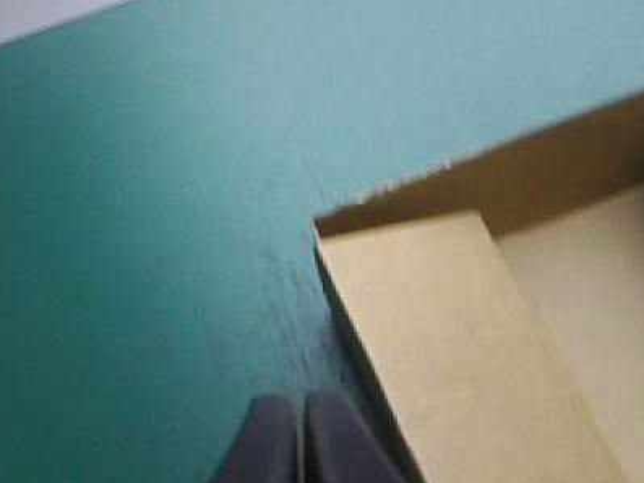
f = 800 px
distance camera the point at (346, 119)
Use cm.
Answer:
54.6 centimeters
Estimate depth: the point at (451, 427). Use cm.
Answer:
34.5 centimeters
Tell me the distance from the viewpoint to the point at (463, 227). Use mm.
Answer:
416 millimeters
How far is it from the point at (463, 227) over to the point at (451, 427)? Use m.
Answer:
0.113 meters
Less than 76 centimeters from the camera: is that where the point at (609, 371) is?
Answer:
Yes
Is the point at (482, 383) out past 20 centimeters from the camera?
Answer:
Yes
